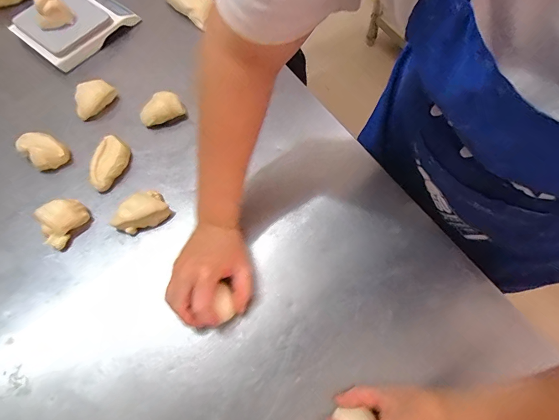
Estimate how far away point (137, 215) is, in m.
0.489
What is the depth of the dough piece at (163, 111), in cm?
57.7
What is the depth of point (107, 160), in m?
0.530
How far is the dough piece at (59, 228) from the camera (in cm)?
50.6
